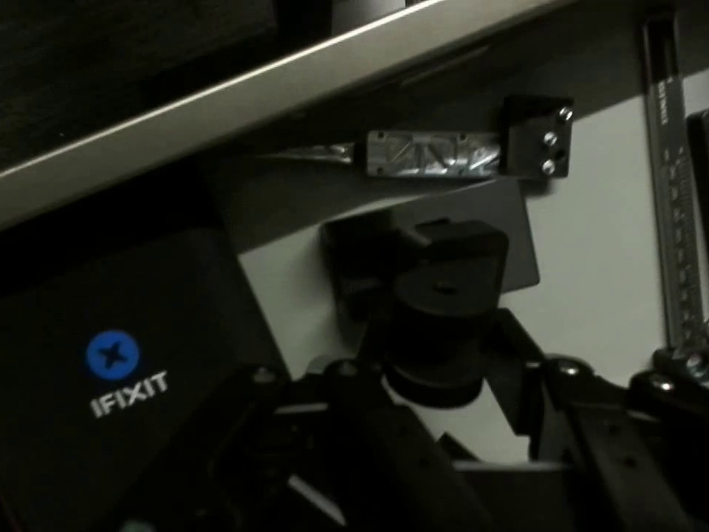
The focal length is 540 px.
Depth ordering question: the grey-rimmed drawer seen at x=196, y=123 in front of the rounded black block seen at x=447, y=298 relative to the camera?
No
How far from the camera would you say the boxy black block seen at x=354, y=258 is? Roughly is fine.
23 cm
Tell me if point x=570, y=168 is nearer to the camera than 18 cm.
No
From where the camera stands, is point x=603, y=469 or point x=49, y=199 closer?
Point x=603, y=469
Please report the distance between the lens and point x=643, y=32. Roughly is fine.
26 cm
